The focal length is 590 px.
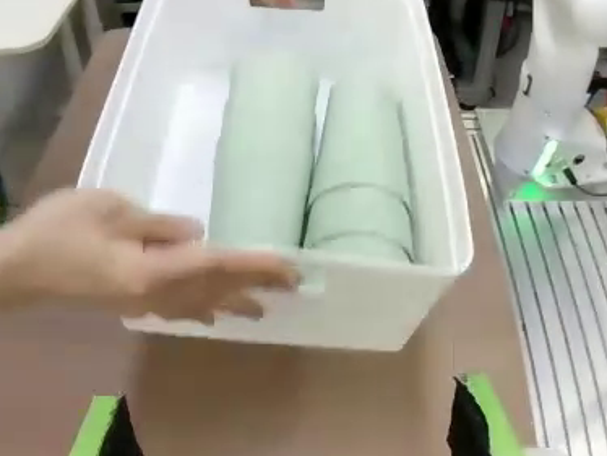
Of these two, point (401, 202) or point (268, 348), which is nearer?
point (401, 202)

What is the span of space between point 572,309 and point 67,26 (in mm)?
1171

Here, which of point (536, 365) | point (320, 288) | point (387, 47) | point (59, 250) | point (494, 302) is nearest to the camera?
point (59, 250)

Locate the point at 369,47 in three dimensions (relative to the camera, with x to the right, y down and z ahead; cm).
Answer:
(6.9, -18.3, 57.9)

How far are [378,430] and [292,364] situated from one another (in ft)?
0.359

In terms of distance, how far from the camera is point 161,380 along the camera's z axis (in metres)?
0.560

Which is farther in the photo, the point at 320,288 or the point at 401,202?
the point at 401,202

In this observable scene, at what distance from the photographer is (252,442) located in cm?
52.0

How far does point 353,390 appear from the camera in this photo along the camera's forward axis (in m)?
0.558

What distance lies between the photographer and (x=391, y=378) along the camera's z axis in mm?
568

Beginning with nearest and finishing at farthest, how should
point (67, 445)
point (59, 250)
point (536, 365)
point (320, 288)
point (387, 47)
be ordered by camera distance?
point (59, 250)
point (320, 288)
point (67, 445)
point (387, 47)
point (536, 365)

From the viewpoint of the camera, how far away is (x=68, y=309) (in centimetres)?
61.1

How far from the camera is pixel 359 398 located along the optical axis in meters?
0.553

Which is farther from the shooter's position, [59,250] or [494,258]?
[494,258]

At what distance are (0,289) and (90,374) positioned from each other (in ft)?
0.884

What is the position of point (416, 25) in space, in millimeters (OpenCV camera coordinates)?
(105, -184, 510)

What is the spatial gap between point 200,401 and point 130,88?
300 mm

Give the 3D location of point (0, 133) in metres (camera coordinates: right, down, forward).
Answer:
(-1.263, -0.399, 2.219)

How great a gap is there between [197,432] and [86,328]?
0.174 meters

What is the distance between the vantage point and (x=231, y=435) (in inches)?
20.62

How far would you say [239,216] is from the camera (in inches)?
16.71

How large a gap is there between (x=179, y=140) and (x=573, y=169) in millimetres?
697

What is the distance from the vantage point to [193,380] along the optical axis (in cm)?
56.1
